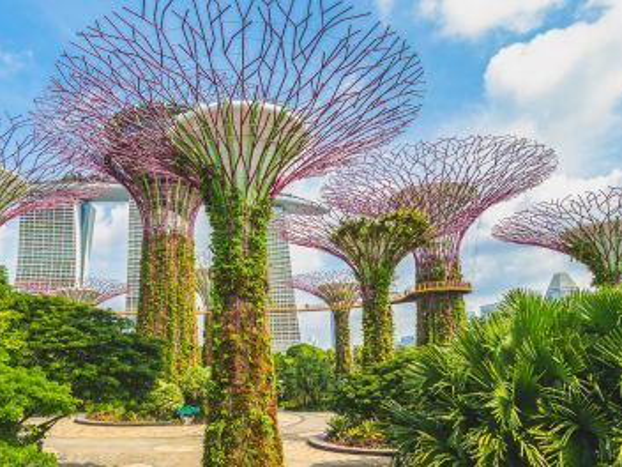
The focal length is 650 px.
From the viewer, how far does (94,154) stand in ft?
53.7

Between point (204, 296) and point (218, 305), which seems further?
point (204, 296)

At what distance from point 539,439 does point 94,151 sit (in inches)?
483

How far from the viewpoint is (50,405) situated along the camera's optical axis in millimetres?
8247

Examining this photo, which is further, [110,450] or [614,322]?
[110,450]

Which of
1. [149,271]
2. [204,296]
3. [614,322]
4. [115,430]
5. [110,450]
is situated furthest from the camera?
[204,296]

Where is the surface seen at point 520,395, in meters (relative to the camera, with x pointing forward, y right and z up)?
(6.91, 2.13, -1.66)

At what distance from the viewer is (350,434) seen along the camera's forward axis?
16.4 meters

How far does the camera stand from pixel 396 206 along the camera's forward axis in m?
24.6

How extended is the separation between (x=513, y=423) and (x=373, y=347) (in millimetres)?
14501

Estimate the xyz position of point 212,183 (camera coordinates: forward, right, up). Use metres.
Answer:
(10.83, -1.66, 0.85)

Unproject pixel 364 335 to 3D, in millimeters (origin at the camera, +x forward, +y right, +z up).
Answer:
(21341, 1715, -3290)

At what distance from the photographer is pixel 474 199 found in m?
24.0

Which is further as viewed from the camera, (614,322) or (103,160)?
(103,160)

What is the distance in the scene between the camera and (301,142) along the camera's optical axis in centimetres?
1142

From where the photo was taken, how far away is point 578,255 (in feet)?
99.0

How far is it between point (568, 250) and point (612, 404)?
25648mm

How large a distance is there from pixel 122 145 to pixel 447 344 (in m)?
7.67

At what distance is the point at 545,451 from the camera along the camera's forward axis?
6461mm

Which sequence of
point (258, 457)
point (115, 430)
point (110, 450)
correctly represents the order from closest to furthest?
1. point (258, 457)
2. point (110, 450)
3. point (115, 430)

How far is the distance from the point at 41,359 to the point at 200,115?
5585 millimetres

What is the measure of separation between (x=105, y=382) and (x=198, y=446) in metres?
5.38

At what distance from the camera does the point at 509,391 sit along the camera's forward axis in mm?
6864
